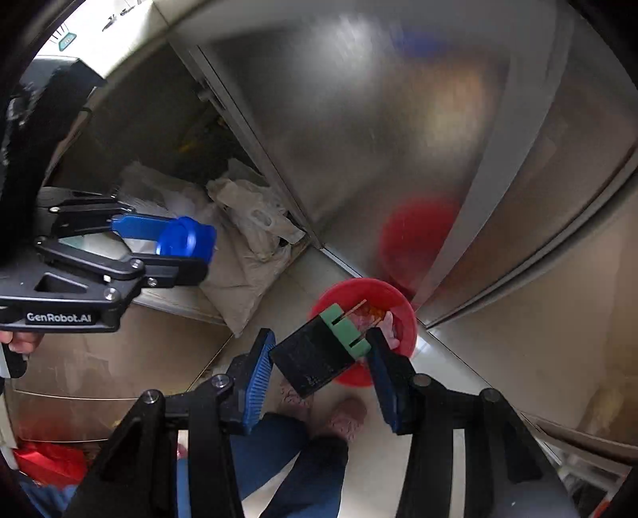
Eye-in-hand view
How much distance separates the camera from the point at column 323, row 423? Measure in inches.
=> Approximately 23.7 inches.
How much distance separates the camera from the point at column 213, row 193? Measure in inches.
=> Looks like 17.8 inches.
So how far away from us is the point at column 306, row 362 in this picture? Measure in inches.
=> 4.0 inches from the camera.
